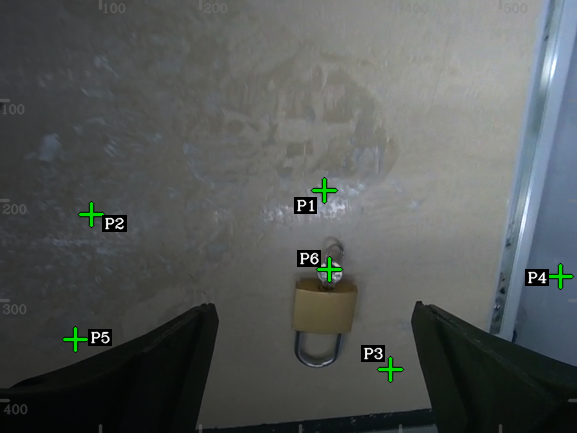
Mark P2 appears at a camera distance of 8.7 in.
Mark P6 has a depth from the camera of 9.2 in.
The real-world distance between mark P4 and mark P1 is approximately 6.3 in.
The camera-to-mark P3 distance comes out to 10.7 in.
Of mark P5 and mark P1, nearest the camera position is mark P1.
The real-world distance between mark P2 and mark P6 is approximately 5.4 in.
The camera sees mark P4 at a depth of 9.1 in.
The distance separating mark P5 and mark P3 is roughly 8.2 in.
